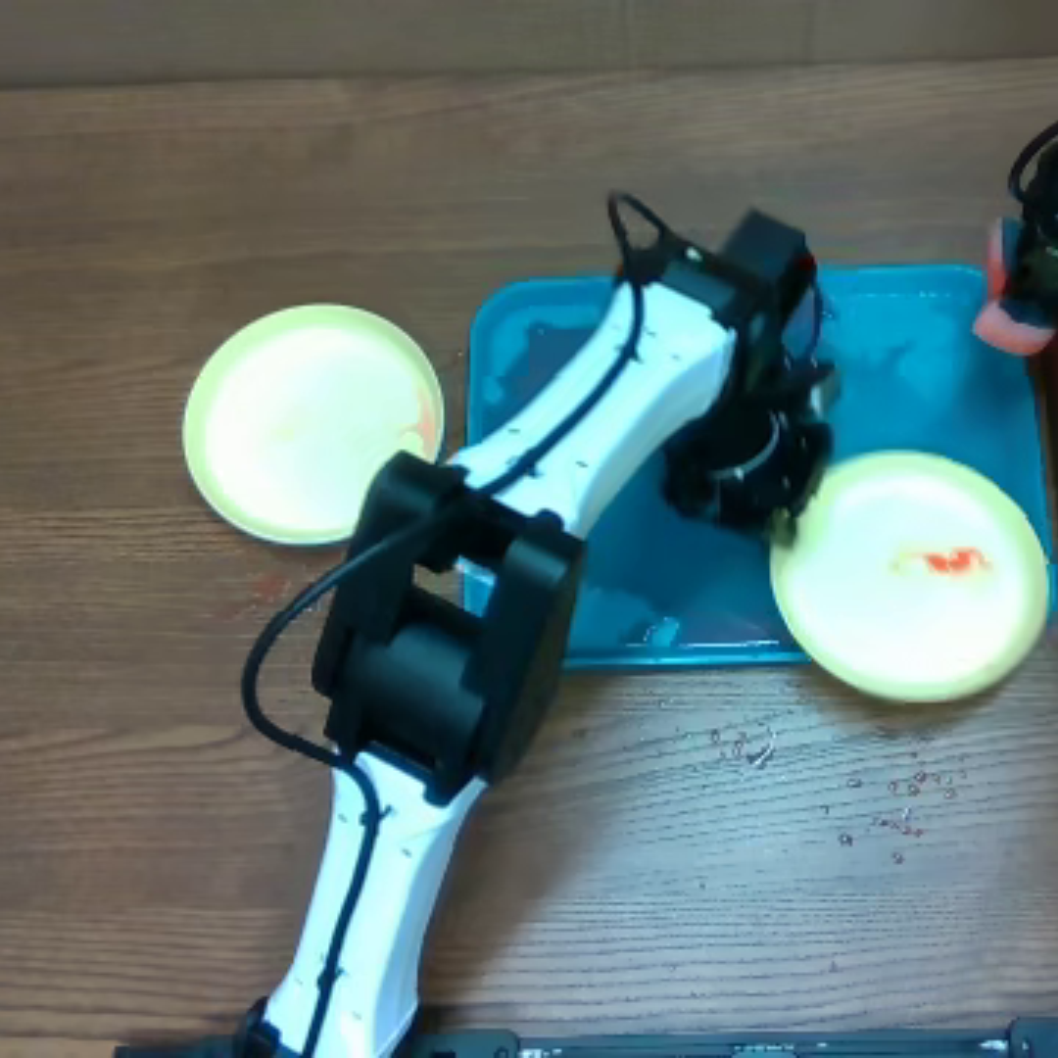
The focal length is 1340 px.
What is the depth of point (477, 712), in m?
0.553
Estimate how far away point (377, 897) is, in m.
0.615
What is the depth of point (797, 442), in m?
0.832
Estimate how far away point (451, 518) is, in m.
0.569
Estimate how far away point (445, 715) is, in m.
0.557
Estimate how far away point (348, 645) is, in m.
0.571
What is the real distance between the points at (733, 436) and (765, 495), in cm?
5.4
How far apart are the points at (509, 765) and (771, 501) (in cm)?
29.1
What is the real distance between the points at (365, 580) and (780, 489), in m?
0.330
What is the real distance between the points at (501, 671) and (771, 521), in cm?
32.3
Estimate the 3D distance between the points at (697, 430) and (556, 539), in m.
0.254
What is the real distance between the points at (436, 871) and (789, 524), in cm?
36.0
